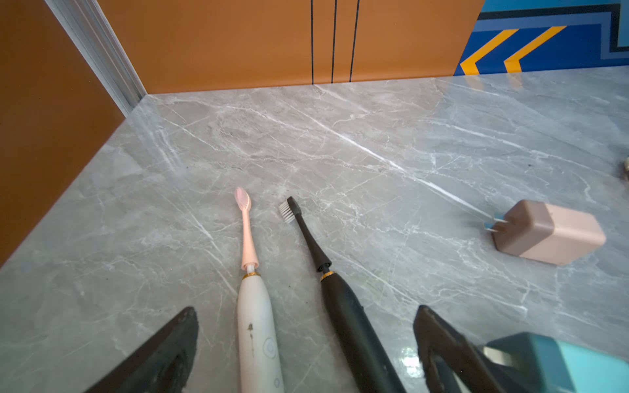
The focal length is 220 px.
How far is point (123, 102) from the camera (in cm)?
38.2
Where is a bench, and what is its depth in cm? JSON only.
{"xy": [374, 137], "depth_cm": 29.0}
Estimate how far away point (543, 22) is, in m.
0.376
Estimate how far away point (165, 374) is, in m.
0.078
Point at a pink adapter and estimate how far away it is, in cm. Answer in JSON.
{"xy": [552, 234], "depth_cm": 15.6}
